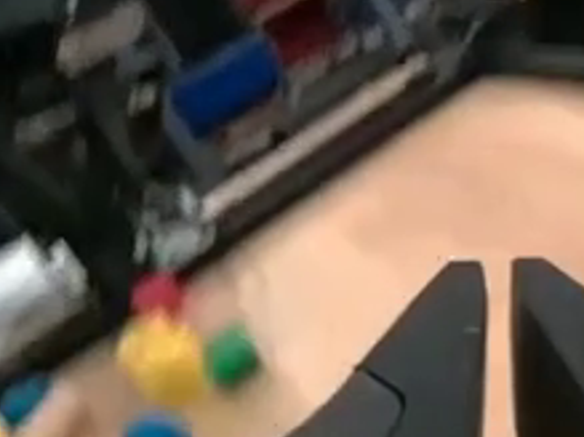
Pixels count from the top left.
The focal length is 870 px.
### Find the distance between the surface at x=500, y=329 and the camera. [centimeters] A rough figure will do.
43 cm

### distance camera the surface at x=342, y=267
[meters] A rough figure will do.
0.60 m

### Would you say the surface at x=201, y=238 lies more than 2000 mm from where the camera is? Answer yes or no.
no

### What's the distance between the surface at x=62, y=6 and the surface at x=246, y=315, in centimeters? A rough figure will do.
24 cm

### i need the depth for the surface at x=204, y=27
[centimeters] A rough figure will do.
388 cm

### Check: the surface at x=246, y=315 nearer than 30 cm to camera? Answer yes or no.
no

